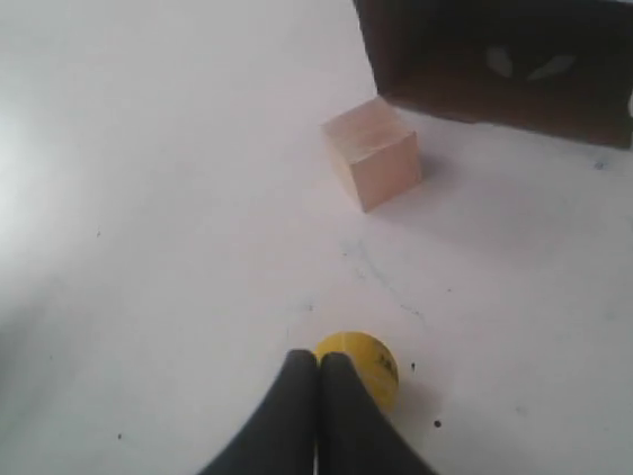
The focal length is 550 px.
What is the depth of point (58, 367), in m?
0.460
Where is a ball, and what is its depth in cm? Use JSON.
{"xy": [370, 361], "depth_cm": 33.6}
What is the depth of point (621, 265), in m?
0.386
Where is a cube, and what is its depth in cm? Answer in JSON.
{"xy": [372, 151], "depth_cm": 43.1}
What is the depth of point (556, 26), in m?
0.545
